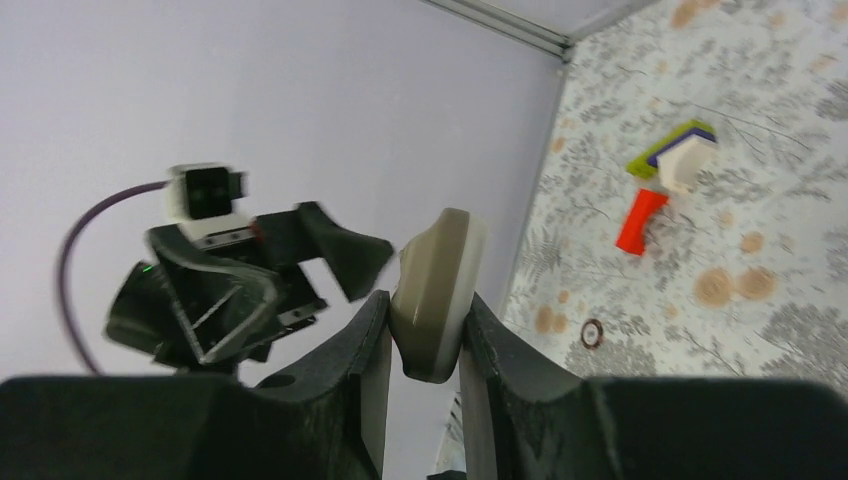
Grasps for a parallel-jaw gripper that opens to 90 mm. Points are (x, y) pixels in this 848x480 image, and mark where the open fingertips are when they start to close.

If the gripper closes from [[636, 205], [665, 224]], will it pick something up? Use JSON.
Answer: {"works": true}

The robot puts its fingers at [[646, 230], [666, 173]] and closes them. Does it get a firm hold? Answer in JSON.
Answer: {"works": false, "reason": "finger_hits_object"}

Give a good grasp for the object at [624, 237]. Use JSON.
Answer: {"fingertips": [[627, 254], [664, 188]]}

